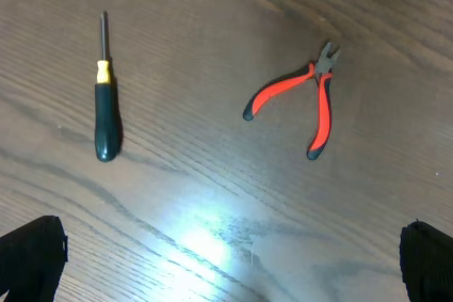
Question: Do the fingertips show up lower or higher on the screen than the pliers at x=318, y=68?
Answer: In the 2D image, the fingertips appear lower than the pliers at x=318, y=68.

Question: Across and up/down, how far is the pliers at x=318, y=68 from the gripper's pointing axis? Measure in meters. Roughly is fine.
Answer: To line the gripper up with the pliers at x=318, y=68 in its own frame, it should move 0.08 m to the right and 0.03 m down.

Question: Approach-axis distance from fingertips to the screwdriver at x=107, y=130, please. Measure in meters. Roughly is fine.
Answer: That'd be 0.22 m.

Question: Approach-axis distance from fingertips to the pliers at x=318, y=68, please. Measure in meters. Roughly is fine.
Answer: That'd be 0.25 m.

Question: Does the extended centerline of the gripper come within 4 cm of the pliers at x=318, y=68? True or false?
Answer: false

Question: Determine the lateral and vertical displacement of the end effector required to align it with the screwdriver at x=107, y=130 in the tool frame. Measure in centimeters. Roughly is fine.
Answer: It's 12 cm to the left and 9 cm down.

